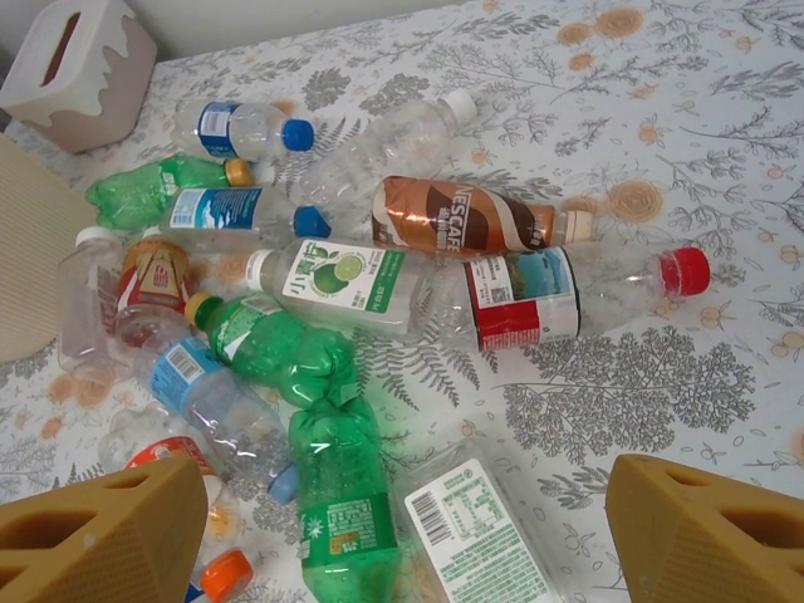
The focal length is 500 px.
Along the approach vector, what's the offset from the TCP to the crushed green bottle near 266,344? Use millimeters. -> The crushed green bottle near 266,344 is 240 millimeters ahead.
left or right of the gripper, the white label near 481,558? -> My answer: right.
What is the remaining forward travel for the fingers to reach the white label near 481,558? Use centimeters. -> 11.5 centimeters more.
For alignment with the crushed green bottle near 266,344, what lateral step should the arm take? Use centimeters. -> Close to 10.0 centimeters left.
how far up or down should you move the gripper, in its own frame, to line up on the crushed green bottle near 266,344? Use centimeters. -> Move 11.6 centimeters down.
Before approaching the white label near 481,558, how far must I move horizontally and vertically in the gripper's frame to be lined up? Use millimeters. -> Go 43 millimeters right and 180 millimeters down.
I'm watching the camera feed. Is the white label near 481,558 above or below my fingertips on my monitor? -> In the photo, the white label near 481,558 is below the fingertips.
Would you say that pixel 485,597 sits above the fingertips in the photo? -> No.
